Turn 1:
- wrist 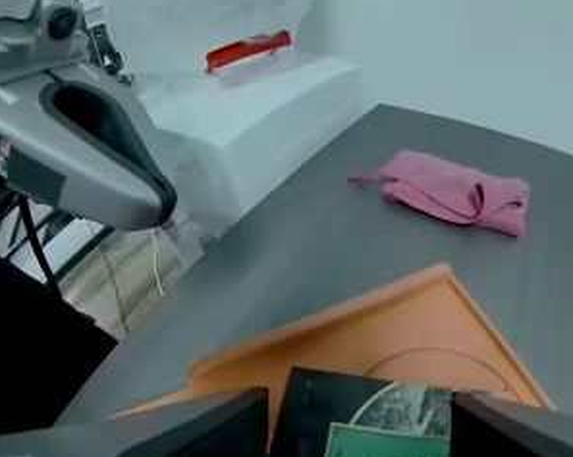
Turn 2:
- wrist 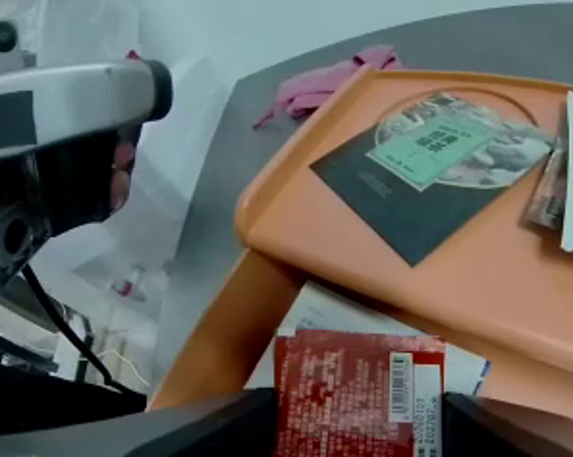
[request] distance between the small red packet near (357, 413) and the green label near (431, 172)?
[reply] 9.1 cm
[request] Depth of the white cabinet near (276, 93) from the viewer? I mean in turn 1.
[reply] 32.1 cm
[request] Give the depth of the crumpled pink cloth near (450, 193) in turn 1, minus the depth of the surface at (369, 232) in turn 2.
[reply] 15.1 cm
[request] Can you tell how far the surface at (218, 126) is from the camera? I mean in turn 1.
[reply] 28.6 cm
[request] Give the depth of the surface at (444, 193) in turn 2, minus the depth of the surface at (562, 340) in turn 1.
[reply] -5.0 cm
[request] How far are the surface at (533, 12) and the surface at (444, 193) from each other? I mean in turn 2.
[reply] 54.3 cm
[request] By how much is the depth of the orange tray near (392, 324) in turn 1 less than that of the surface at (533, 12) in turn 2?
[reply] 20.0 cm
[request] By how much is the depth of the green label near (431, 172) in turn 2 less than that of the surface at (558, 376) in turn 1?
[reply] 2.6 cm
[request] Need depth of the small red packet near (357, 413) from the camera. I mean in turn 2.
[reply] 8.0 cm
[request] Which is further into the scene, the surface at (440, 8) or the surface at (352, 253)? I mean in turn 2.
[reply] the surface at (440, 8)
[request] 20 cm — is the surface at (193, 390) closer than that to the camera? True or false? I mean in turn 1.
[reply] true
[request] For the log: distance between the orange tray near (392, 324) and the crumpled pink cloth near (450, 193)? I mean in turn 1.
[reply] 18.8 cm
